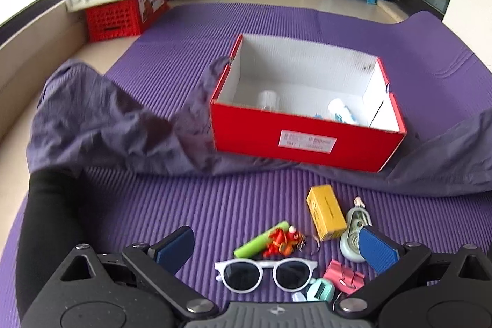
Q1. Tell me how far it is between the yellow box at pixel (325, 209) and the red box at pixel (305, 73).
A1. Close to 0.305 m.

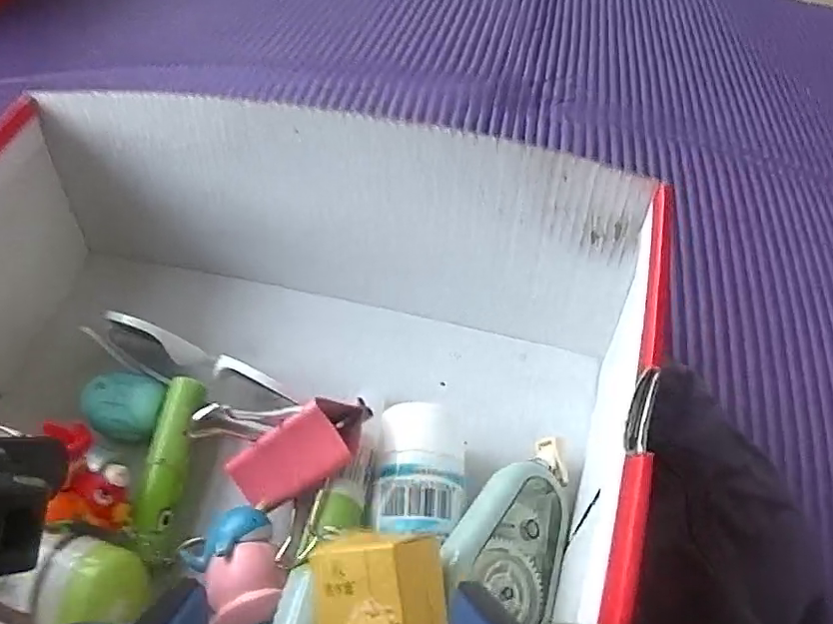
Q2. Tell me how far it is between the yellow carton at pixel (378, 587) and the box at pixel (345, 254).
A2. Close to 0.167 m.

